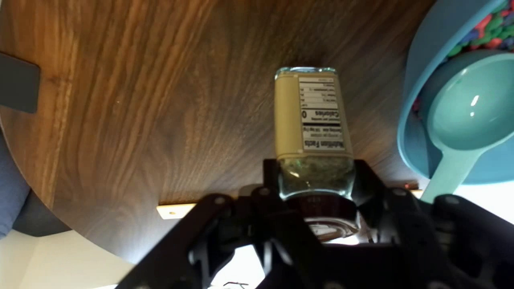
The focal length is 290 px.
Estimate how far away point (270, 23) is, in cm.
18.1
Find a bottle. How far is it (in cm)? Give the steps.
Position in the image: (313, 145)
Opposite edges: (277, 156), (351, 149)
Size in pixels = √((351 - 277)² + (156 - 149)²) = 74 px
Actual size ≈ 3.9 cm
Distance = focal length × actual size / size in pixels = 290 × 3.9 / 74 = 15.3 cm
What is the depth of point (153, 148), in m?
0.266
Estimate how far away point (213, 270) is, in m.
0.110
